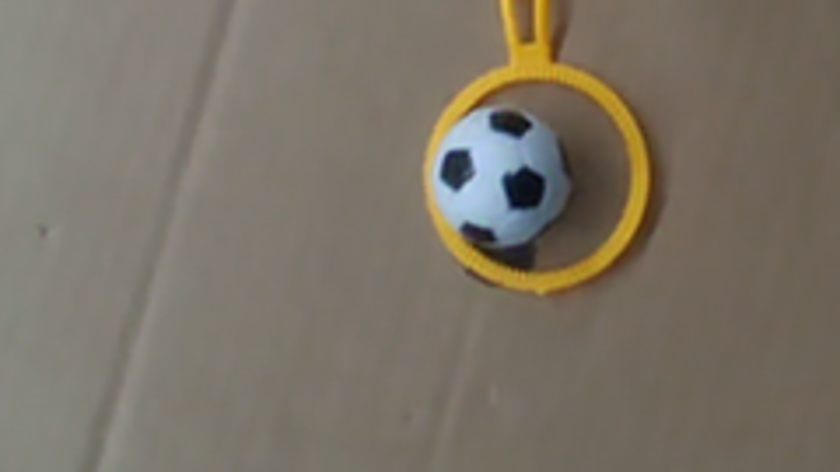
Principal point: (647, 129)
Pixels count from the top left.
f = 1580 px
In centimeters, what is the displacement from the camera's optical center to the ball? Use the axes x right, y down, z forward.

(-3.6, 0.7, 38.6)

